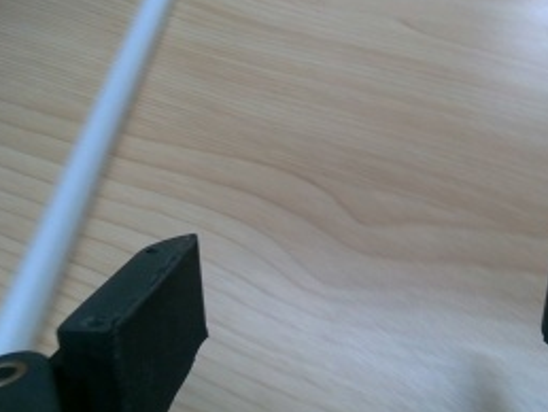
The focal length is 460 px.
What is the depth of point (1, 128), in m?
0.194
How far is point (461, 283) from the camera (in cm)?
14.3
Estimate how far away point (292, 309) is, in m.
0.142
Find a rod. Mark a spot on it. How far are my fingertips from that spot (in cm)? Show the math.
Where the fingertips would meet: at (369, 262), depth ≈ 11.2 cm
Rod: at (20, 317), depth ≈ 14.6 cm
Forward = object depth - fingertip depth = 14.6 - 11.2 = 3.4 cm
Right of the fingertips ≈ -10.8 cm
Down from the fingertips ≈ 2.0 cm
Total distance = √(forward² + right² + down²) = √(3.4² + (-10.8)² + 2.0²) = 11.5 cm
